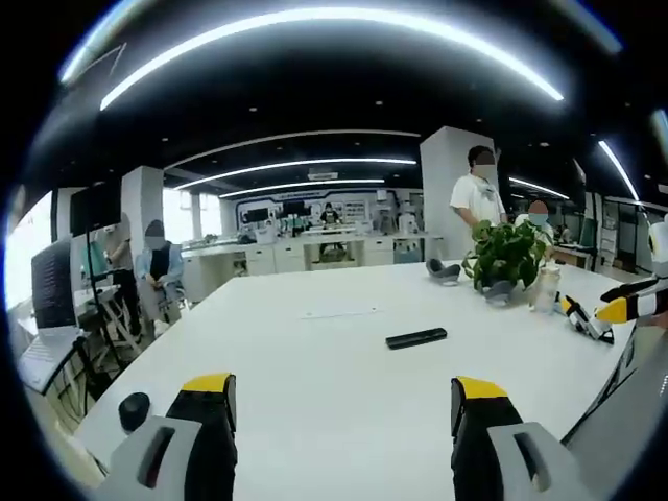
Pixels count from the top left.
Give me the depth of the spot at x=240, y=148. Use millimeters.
3092 mm
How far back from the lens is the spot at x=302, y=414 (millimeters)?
279 mm
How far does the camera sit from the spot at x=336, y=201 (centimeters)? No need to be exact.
488 cm
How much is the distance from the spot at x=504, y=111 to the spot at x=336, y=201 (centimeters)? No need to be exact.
392 cm
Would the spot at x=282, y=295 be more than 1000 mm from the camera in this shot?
No
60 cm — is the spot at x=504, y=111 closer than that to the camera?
No
